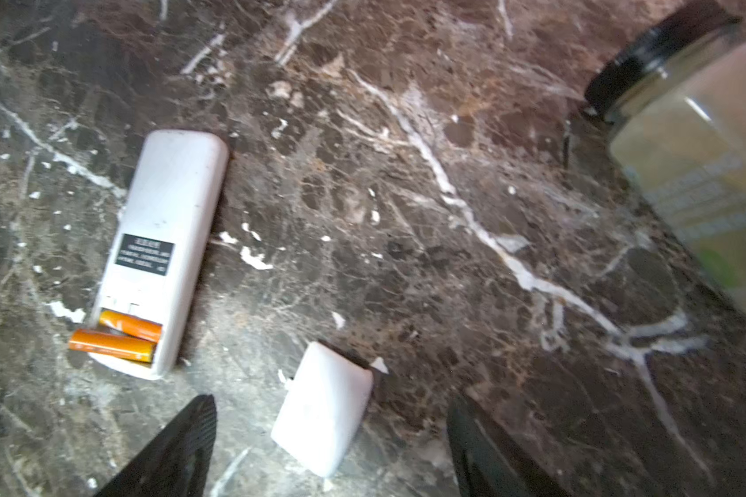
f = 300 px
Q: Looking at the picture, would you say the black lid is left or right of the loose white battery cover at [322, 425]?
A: right
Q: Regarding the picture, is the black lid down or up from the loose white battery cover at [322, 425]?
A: up
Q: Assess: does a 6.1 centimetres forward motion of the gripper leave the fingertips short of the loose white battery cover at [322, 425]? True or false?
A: false
